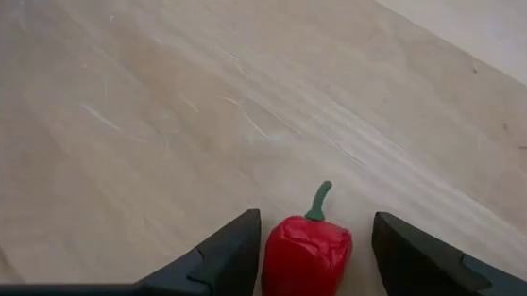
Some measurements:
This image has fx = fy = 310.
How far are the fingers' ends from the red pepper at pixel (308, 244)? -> 20 mm.
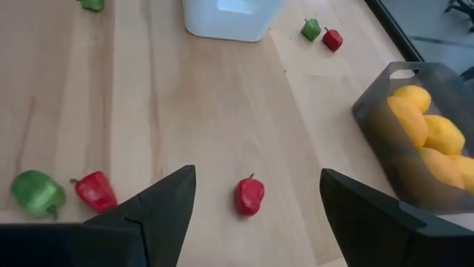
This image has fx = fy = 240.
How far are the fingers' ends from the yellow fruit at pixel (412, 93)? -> 350 mm.
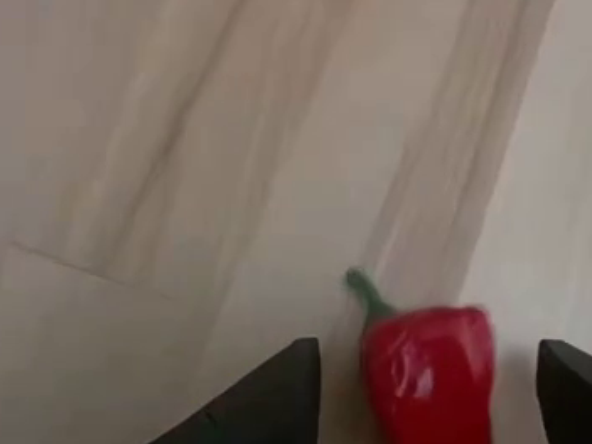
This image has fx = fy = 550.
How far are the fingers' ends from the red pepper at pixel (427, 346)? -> 13 mm.
